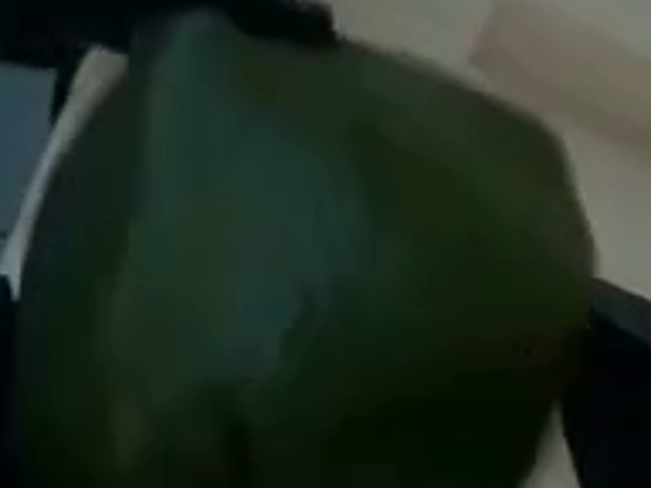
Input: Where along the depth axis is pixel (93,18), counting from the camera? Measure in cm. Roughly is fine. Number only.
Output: 10
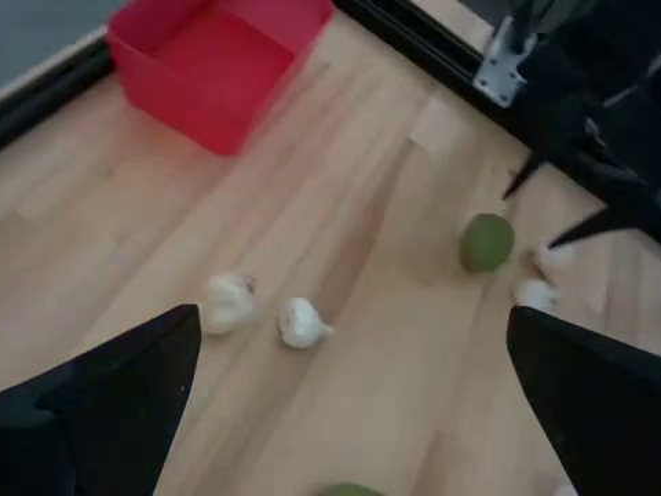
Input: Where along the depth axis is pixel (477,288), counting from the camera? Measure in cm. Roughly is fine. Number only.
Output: 42
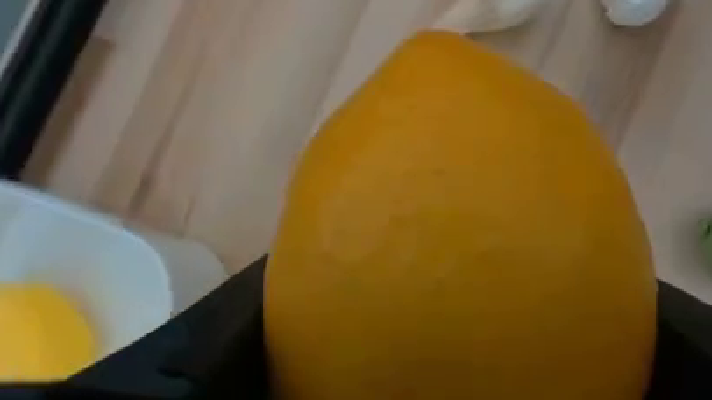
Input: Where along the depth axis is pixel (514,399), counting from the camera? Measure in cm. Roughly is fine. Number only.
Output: 7
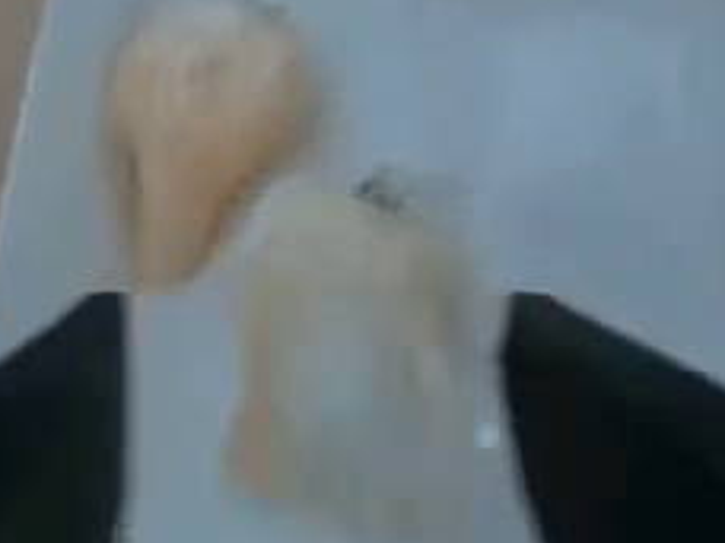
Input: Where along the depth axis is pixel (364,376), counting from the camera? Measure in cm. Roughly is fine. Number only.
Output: 21
